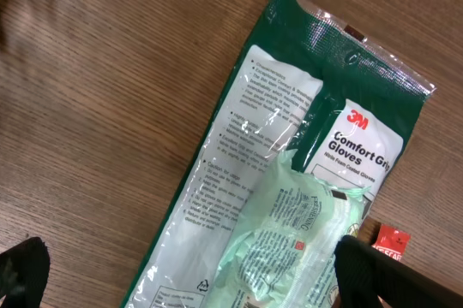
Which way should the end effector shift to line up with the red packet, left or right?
Right for the red packet.
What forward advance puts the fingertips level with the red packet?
The red packet: 0.083 meters.
